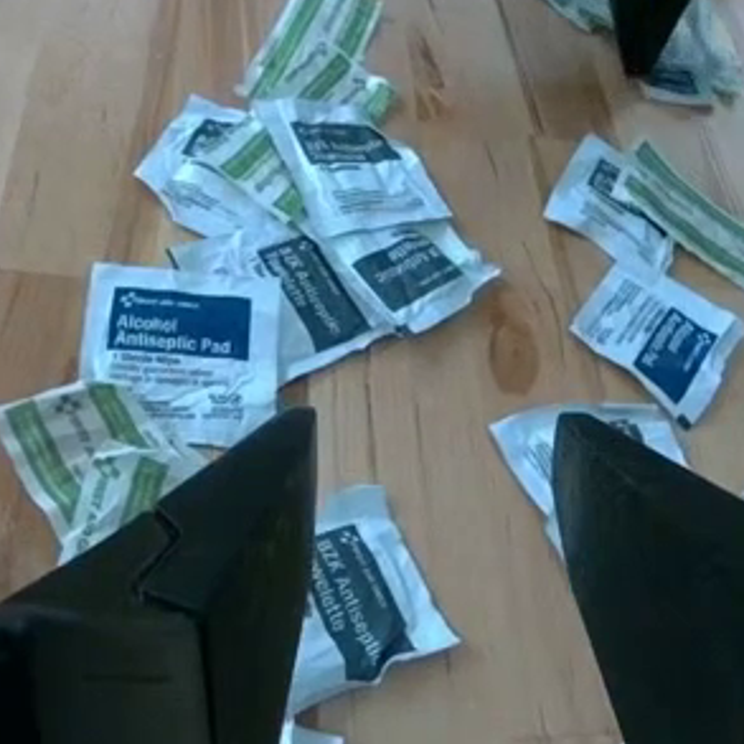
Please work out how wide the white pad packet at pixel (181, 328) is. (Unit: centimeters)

The white pad packet at pixel (181, 328): about 5.0 centimeters.

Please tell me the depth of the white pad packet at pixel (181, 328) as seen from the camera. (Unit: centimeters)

Depth: 22.3 centimeters.

